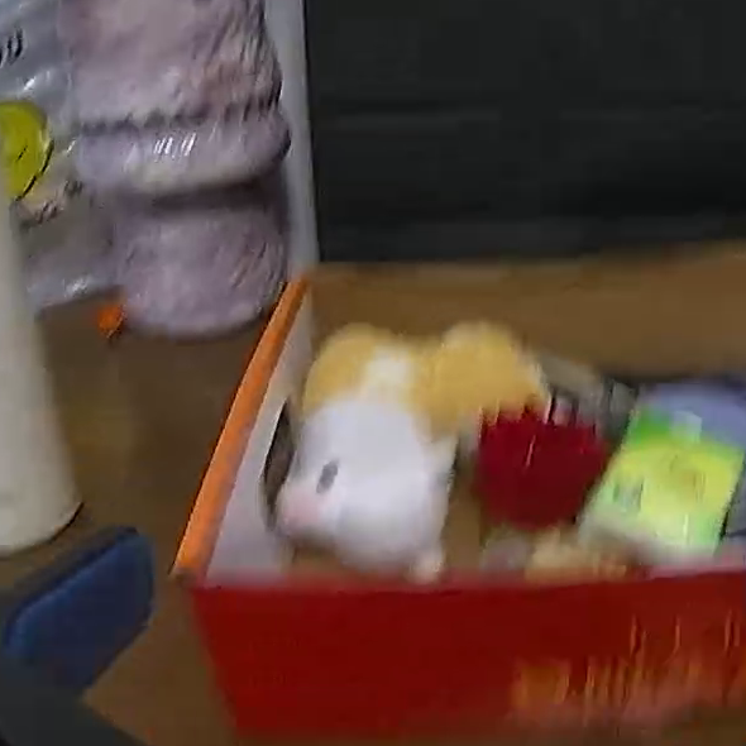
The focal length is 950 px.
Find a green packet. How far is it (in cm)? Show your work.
Position in the image: (665, 493)
Endpoints: (609, 464), (729, 507)
Size in pixels = √((729 - 609)² + (507 - 464)²) = 127 px
Physical size ≈ 4.8 cm
Distance from the camera = focal length × physical size / size in pixels = 950 × 4.8 / 127 = 35.9 cm
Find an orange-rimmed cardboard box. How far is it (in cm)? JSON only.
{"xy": [315, 654], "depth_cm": 24.4}
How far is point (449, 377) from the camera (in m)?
0.38
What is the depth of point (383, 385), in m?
0.37
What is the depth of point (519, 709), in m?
0.26
